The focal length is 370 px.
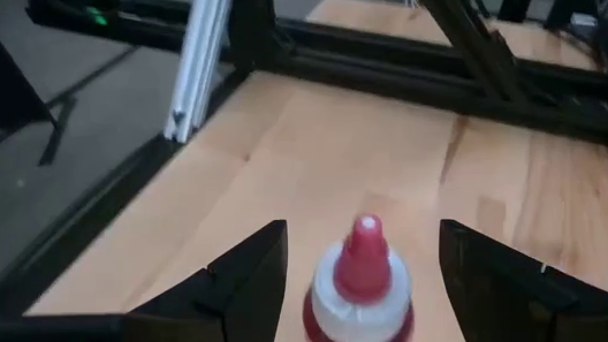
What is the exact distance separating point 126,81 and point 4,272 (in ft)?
0.68

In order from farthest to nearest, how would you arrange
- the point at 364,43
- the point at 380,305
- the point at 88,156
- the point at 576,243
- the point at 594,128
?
the point at 364,43 > the point at 88,156 > the point at 594,128 > the point at 576,243 > the point at 380,305

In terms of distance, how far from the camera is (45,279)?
223mm

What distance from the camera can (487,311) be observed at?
2.98 inches

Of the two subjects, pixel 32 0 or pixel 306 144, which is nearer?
pixel 306 144

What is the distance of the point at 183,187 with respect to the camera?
26.8cm

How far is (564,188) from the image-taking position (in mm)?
244

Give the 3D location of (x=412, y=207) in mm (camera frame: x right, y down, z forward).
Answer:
(72, 24, 242)

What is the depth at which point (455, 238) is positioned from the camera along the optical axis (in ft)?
0.29

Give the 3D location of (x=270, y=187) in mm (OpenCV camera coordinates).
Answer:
(-23, 11, 262)

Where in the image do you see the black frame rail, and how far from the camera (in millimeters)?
(339, 60), 343 millimeters

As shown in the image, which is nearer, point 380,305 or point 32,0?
point 380,305

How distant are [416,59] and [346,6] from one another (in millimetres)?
152

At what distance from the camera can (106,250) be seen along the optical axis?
0.772 feet

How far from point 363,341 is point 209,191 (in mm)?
187

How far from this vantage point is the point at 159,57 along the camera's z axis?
0.40 metres

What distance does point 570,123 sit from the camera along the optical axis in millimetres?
271

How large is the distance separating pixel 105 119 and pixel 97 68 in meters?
0.12

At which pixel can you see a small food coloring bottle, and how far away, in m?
[358,296], 0.094 m
